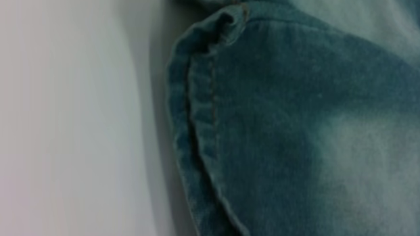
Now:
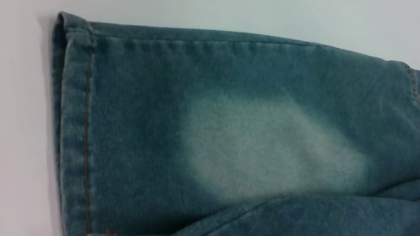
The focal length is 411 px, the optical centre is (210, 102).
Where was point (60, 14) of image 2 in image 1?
out of view
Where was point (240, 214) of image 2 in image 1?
[326, 28]
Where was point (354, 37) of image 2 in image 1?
out of view
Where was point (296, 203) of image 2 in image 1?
[374, 45]
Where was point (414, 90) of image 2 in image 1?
out of view
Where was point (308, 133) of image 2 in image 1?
[386, 2]
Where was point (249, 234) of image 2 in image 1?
[333, 46]
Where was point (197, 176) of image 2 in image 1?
out of view
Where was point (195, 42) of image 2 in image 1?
out of view
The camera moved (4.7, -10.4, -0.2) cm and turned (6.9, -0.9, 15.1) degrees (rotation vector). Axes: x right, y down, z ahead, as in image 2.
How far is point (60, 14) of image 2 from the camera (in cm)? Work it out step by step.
Same point in image 1: out of view, so can't triangulate
Depth by eye: about 27.4 cm
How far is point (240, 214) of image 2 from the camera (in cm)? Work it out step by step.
Same point in image 1: (326, 28)
Lens distortion: small
Corrected for the turn = (326, 28) rotated by (-6.9, 0.9, -15.1) degrees = (314, 50)
Parallax in y = 50 - 214 = -164 px
Pixels from centre = 50 - 102 = -52 px
Depth = (focal length * move down - pixels from centre * move ahead) / parallax = (411 * (-10.4) - (-52) * (-0.2)) / (-164) = (-4274.4 - 10.4) / (-164) = -4284.8 / (-164) = 26.1 cm
